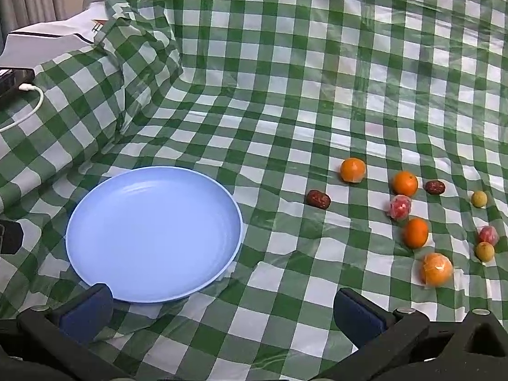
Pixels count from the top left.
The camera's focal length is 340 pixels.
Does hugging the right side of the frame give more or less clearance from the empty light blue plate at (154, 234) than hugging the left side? More
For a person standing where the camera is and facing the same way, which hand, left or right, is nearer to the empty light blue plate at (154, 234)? Left
